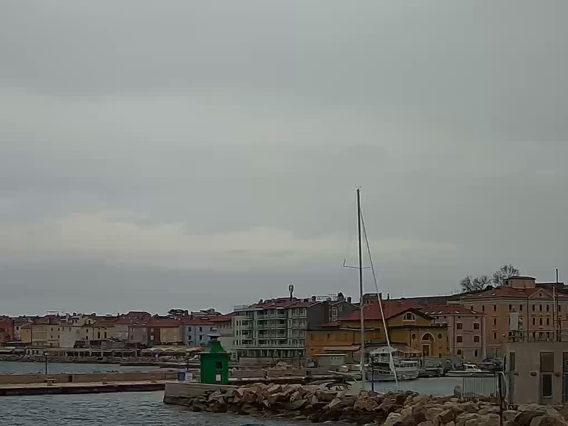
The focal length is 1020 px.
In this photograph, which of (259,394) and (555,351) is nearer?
(555,351)

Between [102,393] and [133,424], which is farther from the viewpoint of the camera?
[102,393]

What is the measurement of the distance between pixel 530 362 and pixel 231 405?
19.9 metres

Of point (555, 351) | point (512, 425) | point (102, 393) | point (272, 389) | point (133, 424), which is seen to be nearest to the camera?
point (512, 425)

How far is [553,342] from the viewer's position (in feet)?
116

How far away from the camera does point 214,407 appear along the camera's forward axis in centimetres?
5222

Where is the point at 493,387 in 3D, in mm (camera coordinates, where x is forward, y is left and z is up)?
(46365, -9361, -7820)

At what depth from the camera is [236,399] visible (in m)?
52.1

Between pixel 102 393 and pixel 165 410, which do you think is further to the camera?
pixel 102 393

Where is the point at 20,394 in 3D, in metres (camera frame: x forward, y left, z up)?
(60.14, 15.79, -10.94)

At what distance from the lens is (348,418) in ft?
154

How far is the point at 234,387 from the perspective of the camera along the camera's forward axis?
5423 centimetres

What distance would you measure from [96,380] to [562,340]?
1692 inches

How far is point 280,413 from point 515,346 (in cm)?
1621

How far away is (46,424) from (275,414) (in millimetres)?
11916

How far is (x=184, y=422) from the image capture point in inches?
1779

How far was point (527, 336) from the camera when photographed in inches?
1618

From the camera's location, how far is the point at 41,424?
143 ft

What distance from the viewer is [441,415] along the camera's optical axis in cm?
3012

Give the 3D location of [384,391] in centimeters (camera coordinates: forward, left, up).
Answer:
(7183, -698, -1248)

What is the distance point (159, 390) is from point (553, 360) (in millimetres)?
38118

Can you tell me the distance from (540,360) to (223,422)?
15637 millimetres

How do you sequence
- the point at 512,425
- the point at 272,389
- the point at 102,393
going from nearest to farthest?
the point at 512,425 < the point at 272,389 < the point at 102,393
